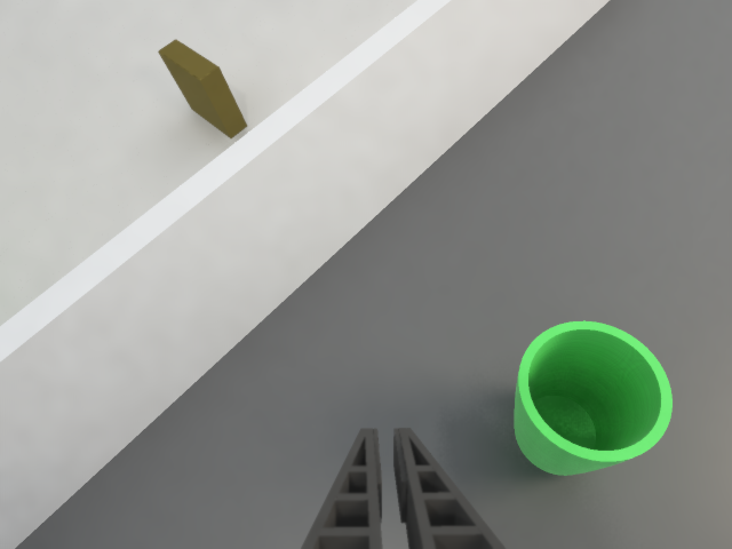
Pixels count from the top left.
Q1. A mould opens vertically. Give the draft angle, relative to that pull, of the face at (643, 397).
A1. 3°

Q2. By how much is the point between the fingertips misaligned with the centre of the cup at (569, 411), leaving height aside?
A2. 99 mm

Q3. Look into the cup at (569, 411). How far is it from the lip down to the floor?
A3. 93 mm

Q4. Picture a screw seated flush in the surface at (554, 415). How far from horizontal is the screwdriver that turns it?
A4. 90°

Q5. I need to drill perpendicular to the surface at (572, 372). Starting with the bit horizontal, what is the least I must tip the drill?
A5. 5°

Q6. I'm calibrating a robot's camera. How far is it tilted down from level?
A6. 59°

